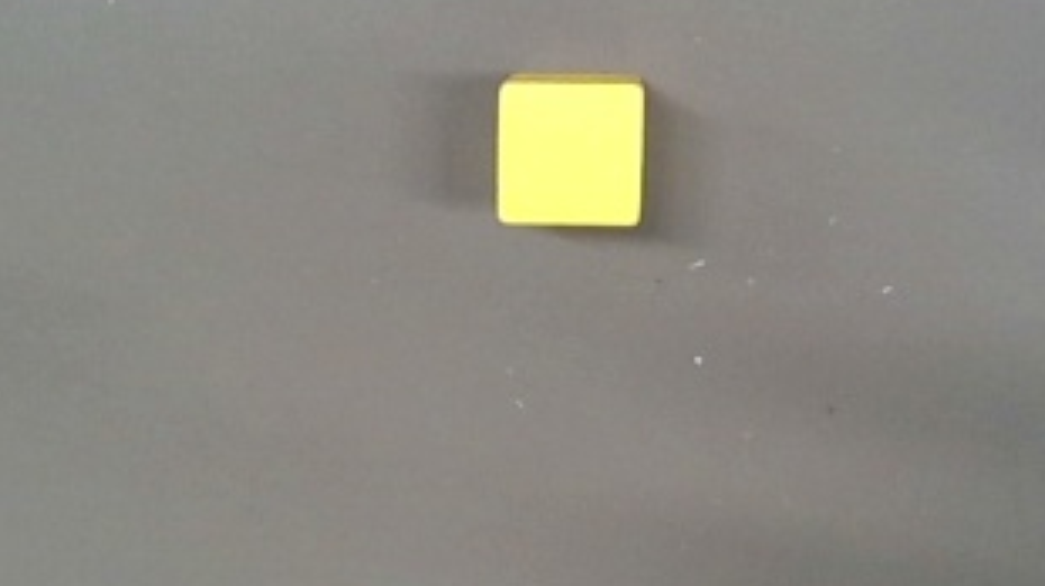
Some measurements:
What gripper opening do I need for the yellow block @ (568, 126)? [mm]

49

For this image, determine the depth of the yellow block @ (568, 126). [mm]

455

